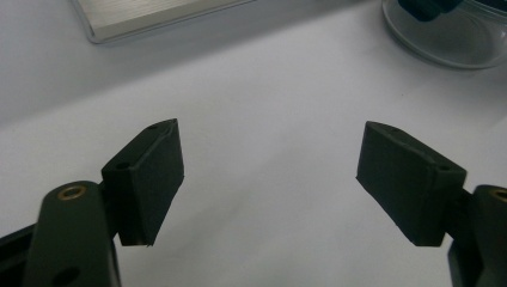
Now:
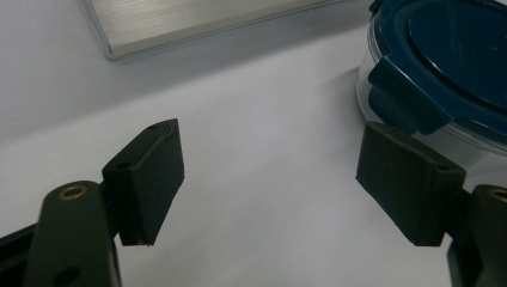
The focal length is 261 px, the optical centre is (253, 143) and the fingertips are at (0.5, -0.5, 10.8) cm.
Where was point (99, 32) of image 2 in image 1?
[79, 13]
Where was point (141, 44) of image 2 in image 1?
[126, 26]
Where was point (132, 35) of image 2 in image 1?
[115, 16]
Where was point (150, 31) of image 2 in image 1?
[135, 11]
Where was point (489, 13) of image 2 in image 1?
out of view
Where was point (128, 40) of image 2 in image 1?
[112, 21]
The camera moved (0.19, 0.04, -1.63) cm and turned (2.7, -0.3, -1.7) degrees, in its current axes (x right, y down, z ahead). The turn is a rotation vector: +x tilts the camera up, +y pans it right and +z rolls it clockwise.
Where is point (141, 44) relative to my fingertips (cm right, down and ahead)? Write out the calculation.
Match in image 1: (126, 26)
Lens distortion: small
Without the rotation = (126, 26) rotated by (-2.7, 0.3, 1.7) degrees = (133, 37)
Parallax in x = 133 - 141 = -8 px, too small to triangulate
Depth ≈ 21.0 cm
Right of the camera = (x - centre x) · depth / focal length = (141 - 253) · 21.0 / 261 = -9.0 cm
Down from the camera = (y - centre y) · depth / focal length = (44 - 143) · 21.0 / 261 = -8.0 cm
Offset = (right, down, depth) - fingertips = (-9.0, -8.0, 21.0) - (0.5, -0.5, 10.8) = (-9.5, -7.5, 10.2) cm
Between the fingers? no
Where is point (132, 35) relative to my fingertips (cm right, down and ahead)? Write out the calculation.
Match in image 1: (115, 16)
Lens distortion: small
Without the rotation = (115, 16) rotated by (-2.7, 0.3, 1.7) degrees = (123, 27)
Parallax in x = 123 - 132 = -9 px, too small to triangulate
Depth ≈ 20.8 cm
Right of the camera ≈ -9.8 cm
Down from the camera ≈ -8.8 cm
Offset = (right, down, depth) - fingertips = (-9.8, -8.8, 20.8) - (0.5, -0.5, 10.8) = (-10.3, -8.3, 10.0) cm
Between the fingers? no
